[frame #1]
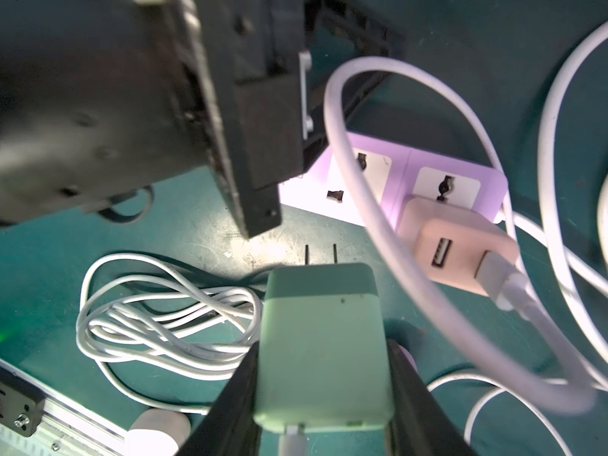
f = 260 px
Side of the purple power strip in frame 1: right.
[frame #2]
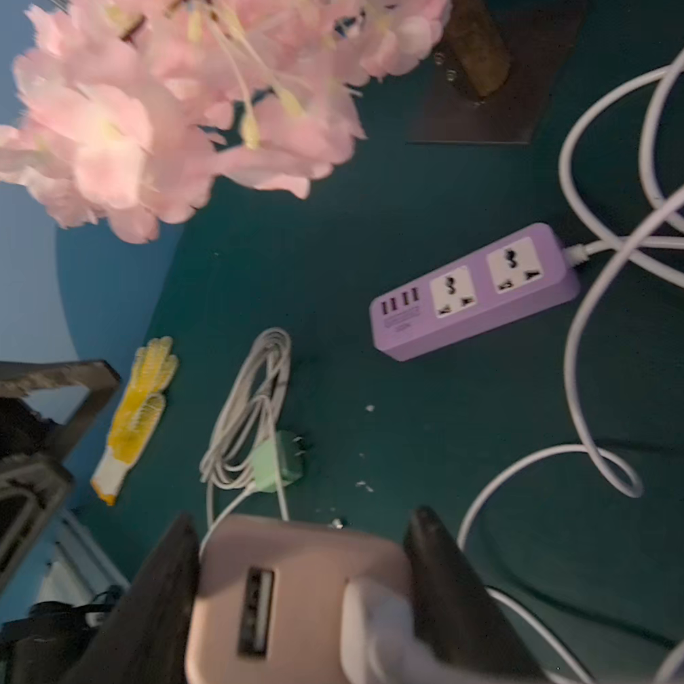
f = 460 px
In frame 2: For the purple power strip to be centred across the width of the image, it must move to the left.
